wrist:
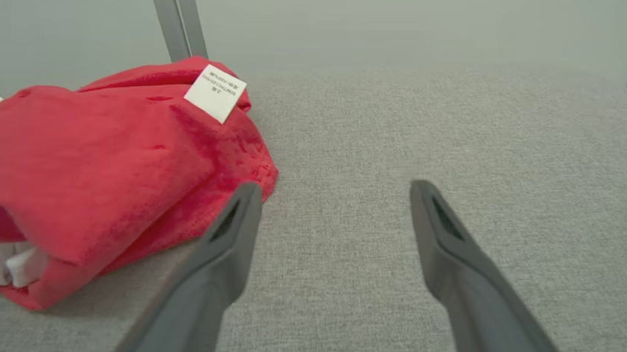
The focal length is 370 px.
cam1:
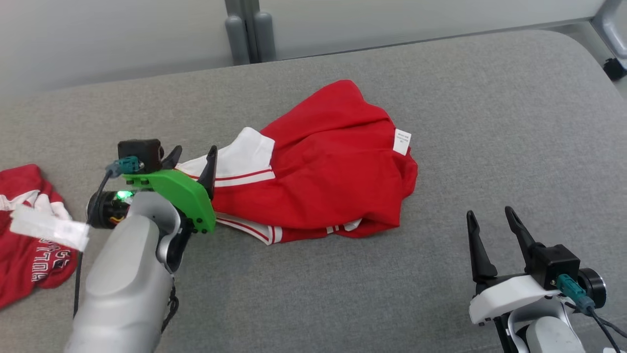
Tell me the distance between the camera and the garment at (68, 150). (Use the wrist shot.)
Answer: Depth: 17.6 centimetres.
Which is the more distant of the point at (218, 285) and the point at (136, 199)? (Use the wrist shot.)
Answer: That would be the point at (136, 199).
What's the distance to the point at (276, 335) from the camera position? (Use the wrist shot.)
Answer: The camera is 17.1 centimetres from the point at (276, 335).
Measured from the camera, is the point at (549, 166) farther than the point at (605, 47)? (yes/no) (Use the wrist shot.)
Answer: No
